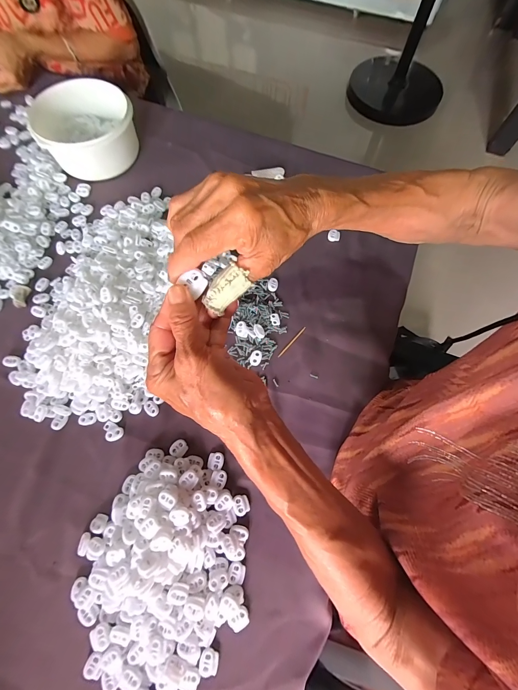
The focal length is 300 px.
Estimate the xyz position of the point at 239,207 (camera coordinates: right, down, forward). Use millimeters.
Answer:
(-12, -83, 180)

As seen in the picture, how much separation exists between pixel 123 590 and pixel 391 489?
0.293 metres

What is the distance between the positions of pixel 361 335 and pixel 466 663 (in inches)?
13.33

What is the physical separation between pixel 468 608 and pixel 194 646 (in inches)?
11.00

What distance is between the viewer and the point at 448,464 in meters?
0.259

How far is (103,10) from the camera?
565 millimetres

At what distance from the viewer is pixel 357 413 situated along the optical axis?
406mm

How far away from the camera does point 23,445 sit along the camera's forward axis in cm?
37.8

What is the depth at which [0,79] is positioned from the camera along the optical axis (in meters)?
0.554

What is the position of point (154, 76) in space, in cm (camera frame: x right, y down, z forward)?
(-28.5, -73.4, 81.5)

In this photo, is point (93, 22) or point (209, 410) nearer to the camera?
point (209, 410)

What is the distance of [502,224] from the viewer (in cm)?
27.2

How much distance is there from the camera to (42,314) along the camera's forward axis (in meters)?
0.437

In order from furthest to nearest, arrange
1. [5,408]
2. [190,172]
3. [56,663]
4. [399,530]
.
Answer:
[190,172]
[5,408]
[56,663]
[399,530]

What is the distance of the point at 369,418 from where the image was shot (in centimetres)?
37.7

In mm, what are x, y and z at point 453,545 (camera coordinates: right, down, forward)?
(139, 143, 212)

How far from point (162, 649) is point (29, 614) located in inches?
5.94

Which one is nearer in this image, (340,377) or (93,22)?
(340,377)

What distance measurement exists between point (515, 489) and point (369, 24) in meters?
2.188

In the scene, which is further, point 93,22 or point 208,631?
point 93,22

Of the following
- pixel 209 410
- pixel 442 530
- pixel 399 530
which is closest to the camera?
pixel 209 410

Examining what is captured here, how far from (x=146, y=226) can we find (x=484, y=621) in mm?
552

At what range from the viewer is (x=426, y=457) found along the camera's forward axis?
0.916ft
